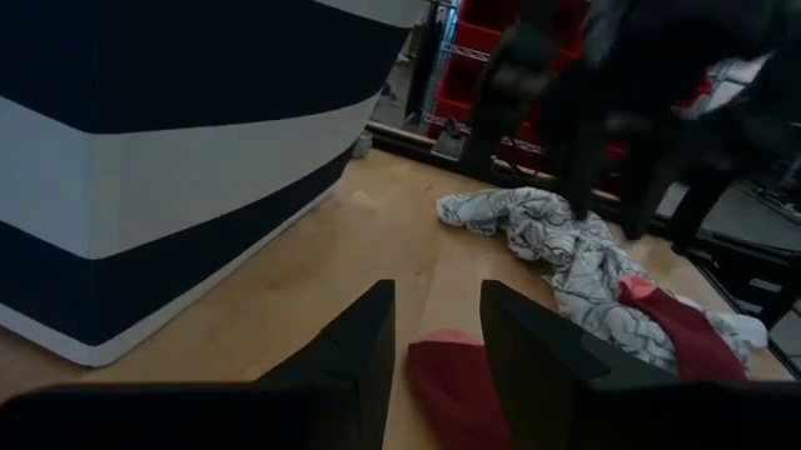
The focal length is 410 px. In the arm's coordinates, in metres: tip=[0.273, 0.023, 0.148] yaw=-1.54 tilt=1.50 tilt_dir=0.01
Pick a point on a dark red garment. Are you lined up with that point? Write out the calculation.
Dark red garment: pixel (707, 361)
Going straight down, the gripper lands: below the image
Error right in the image ≈ 0.264 m
Error up in the image ≈ 0.153 m
Image right, in the arm's axes = (cos(yaw), sin(yaw)) = (cos(-1.54), sin(-1.54)) = (0.031, -1.000)
Image up, in the arm's axes = (-sin(yaw), cos(yaw)) = (1.000, 0.031)
Move = error right × image right + error up × image up = 0.264 × (0.031, -1.000) + 0.153 × (1.000, 0.031) = (0.161, -0.259) m
New position = tip + move = (0.273, 0.023) + (0.161, -0.259) = (0.434, -0.236) m
Length of the move = √(0.161² + (-0.259)²) = 0.305 m
Lined up (within 0.02 m)? 0.305 ≥ 0.02, so no
